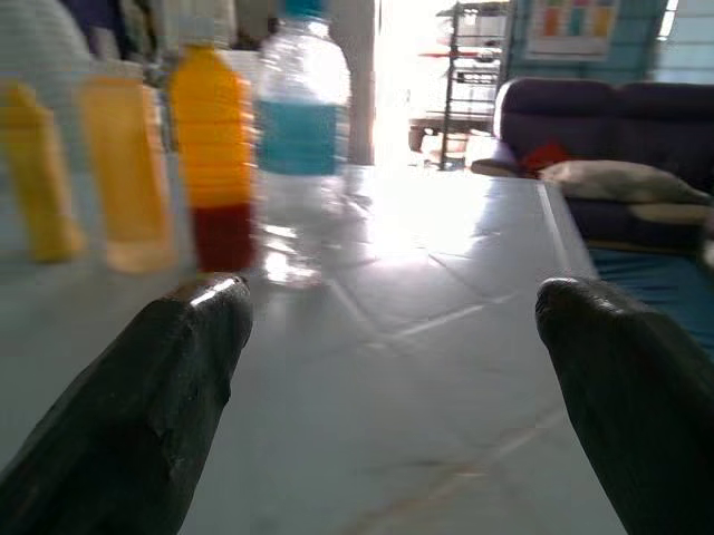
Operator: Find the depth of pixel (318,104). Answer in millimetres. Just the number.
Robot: 315
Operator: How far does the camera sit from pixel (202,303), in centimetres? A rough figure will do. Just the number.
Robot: 8
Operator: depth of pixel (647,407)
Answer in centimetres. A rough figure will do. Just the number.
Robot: 7
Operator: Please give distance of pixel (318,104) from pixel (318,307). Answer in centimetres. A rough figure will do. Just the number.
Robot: 14
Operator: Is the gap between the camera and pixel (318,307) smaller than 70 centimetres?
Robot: Yes.
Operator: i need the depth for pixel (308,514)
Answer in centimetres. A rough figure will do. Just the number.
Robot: 17
